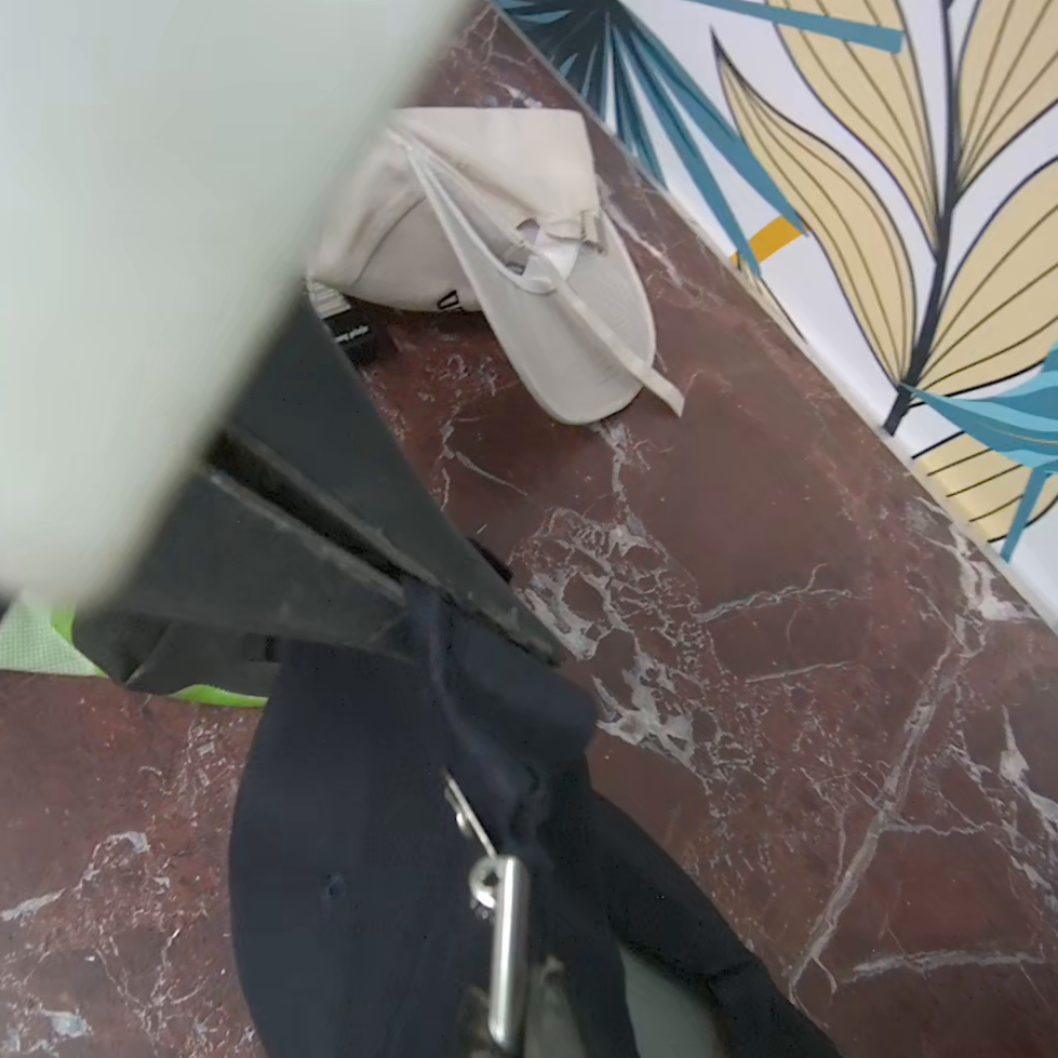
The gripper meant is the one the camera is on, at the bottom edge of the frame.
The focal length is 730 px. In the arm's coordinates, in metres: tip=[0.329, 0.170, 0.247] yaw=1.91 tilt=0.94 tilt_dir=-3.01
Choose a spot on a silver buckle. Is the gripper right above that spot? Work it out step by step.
Silver buckle: pixel (505, 932)
Spot straight below the gripper: (358, 991)
Offset right in the picture: about -0.004 m
Offset up in the picture: about 0.010 m
Picture right, in the arm's axes = (cos(yaw), sin(yaw)) = (cos(1.91), sin(1.91)) = (-0.333, 0.943)
Picture up, in the arm's axes = (-sin(yaw), cos(yaw)) = (-0.943, -0.333)
Move = offset right * picture right + offset up * picture up = -0.004 * (-0.333, 0.943) + 0.010 * (-0.943, -0.333) = (-0.008, -0.007) m
Goal = tip + move = (0.329, 0.170) + (-0.008, -0.007) = (0.321, 0.163) m
Length of the move = sqrt((-0.008)^2 + (-0.007)^2) = 0.011 m
Lined up (within 0.02 m)? 0.011 < 0.02, so yes
